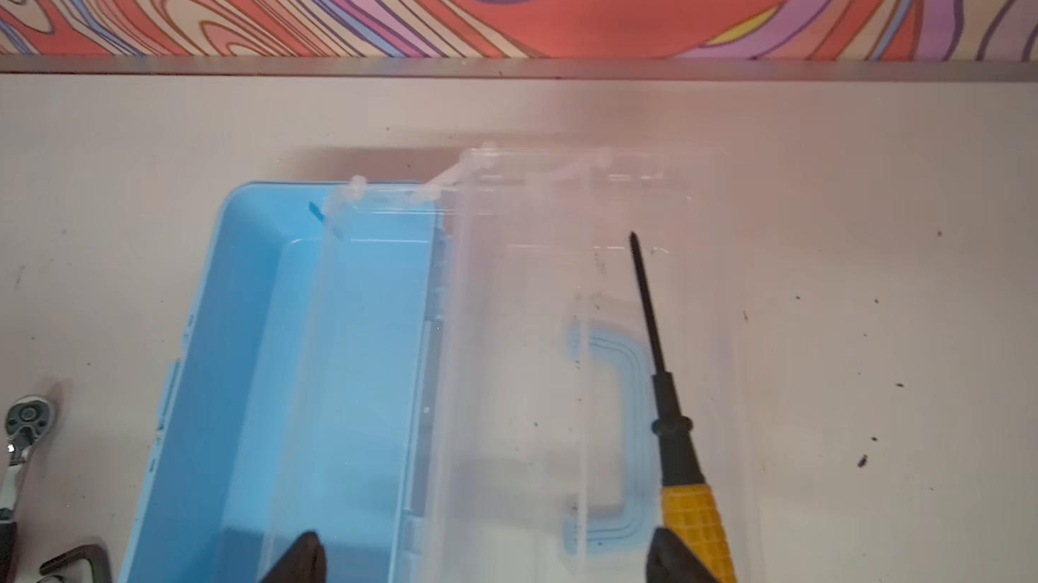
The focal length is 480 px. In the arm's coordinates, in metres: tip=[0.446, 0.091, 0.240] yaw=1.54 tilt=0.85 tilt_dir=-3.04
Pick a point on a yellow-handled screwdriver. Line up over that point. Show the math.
Yellow-handled screwdriver: pixel (697, 524)
Going straight down, the gripper lands at: (526, 506)
Gap right in the image ≈ 0.069 m
Gap up in the image ≈ -0.002 m
Image right, in the arm's axes = (cos(yaw), sin(yaw)) = (cos(1.54), sin(1.54)) = (0.031, 1.000)
Image up, in the arm's axes = (-sin(yaw), cos(yaw)) = (-1.000, 0.031)
Move = gap right × image right + gap up × image up = 0.069 × (0.031, 1.000) + (-0.002) × (-1.000, 0.031) = (0.004, 0.069) m
Target = tip + move = (0.446, 0.091) + (0.004, 0.069) = (0.450, 0.160) m
Distance to move = √(0.004² + 0.069²) = 0.069 m
Lined up before moving (within 0.02 m)? 0.069 ≥ 0.02, so no
